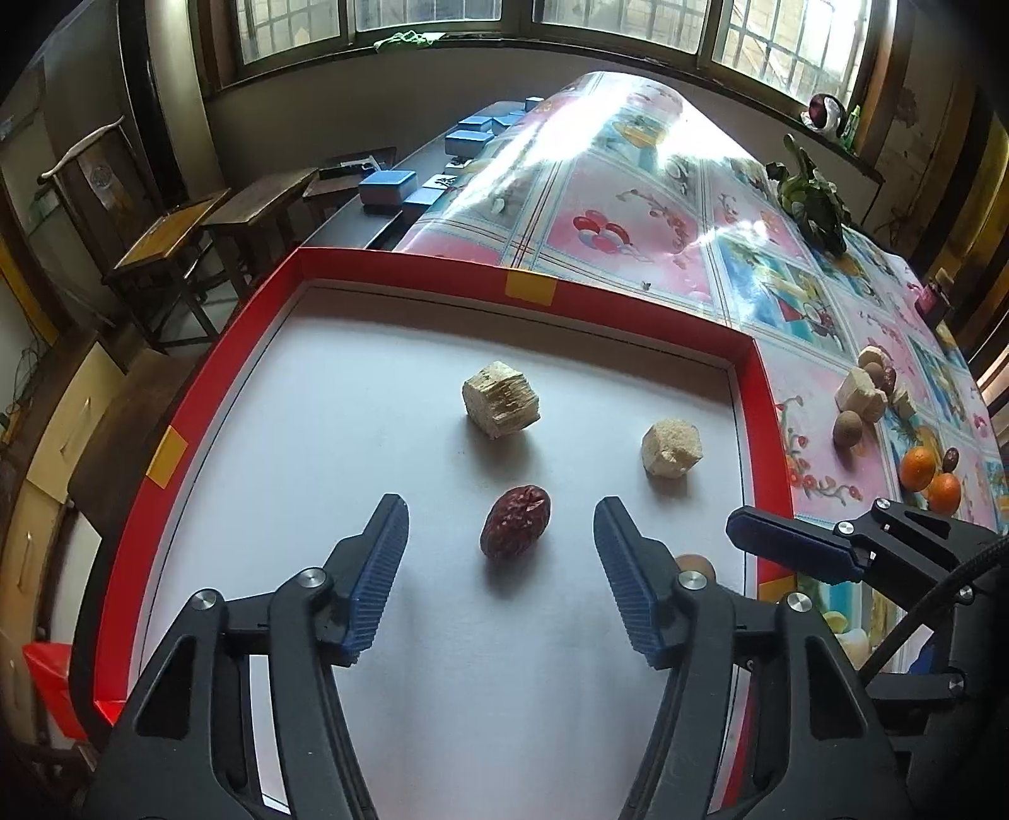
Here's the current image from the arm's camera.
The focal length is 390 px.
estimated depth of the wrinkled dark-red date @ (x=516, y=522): 129 mm
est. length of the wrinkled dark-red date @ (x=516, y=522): 31 mm
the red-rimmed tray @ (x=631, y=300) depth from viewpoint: 180 mm
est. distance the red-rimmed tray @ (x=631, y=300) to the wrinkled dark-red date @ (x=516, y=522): 122 mm
